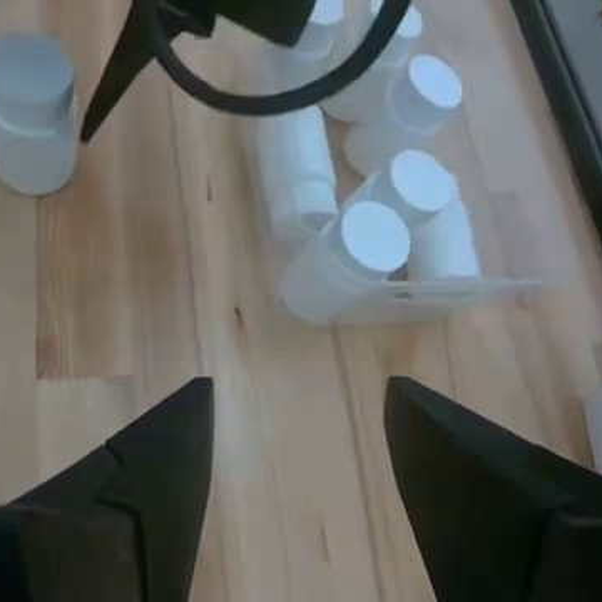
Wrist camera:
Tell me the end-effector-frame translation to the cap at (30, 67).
0.101 metres to the left / 0.069 metres up / 0.148 metres forward

